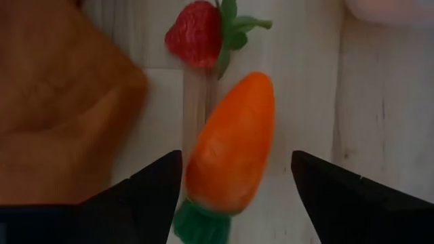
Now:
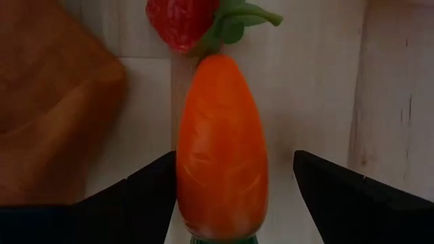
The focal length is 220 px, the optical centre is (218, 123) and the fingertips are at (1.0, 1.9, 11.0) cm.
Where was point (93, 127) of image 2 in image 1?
[121, 124]
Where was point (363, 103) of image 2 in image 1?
[343, 106]
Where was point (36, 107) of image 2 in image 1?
[76, 109]
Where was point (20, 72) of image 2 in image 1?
[66, 81]
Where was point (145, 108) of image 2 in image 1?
[161, 110]
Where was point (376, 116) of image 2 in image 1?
[354, 117]
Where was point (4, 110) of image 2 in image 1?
[52, 111]
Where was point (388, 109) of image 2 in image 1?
[365, 111]
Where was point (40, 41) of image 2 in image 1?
[82, 56]
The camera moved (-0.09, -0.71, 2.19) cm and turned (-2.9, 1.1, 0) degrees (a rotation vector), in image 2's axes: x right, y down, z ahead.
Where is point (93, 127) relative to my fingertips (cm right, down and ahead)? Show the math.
Match in image 1: (121, 124)
Lens distortion: small
Corrected for the turn = (121, 124) rotated by (2.9, -1.1, 0) degrees = (116, 113)
Shift in x = 116 − 93 = 23 px
Pixels from centre = 116 − 218 = -102 px
Depth = (focal length × move right − pixels from centre × move ahead) / shift = (220 × (-0.09) − (-102) × 2.19) / 23 = (-19.8 − (-223.38)) / 23 = 203.58 / 23 = 8.9 cm
Right of the camera = (x − centre x) × depth / focal length = (93 − 218) × 8.9 / 220 = -5.1 cm
Down from the camera = (y − centre y) × depth / focal length = (127 − 123) × 8.9 / 220 = 0.2 cm
Offset = (right, down, depth) − fingertips = (-5.1, 0.2, 8.9) − (1.0, 1.9, 11.0) = (-6.1, -1.7, -2.1) cm
Between the fingers? no
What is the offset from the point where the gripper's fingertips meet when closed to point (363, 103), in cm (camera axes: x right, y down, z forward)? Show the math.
Match in image 1: (343, 106)
Lens distortion: small
Corrected for the turn = (343, 106) rotated by (2.9, -1.1, 0) degrees = (338, 95)
Shift in x = 338 − 363 = -25 px
Pixels from centre = 338 − 218 = 120 px
Depth = (focal length × move right − pixels from centre × move ahead) / shift = (220 × (-0.09) − 120 × 2.19) / (-25) = (-19.8 − 262.8) / (-25) = -282.6 / (-25) = 11.3 cm
Right of the camera = (x − centre x) × depth / focal length = (363 − 218) × 11.3 / 220 = 7.4 cm
Down from the camera = (y − centre y) × depth / focal length = (103 − 123) × 11.3 / 220 = -1.0 cm
Offset = (right, down, depth) − fingertips = (7.4, -1.0, 11.3) − (1.0, 1.9, 11.0) = (6.4, -2.9, 0.3) cm
Between the fingers? no
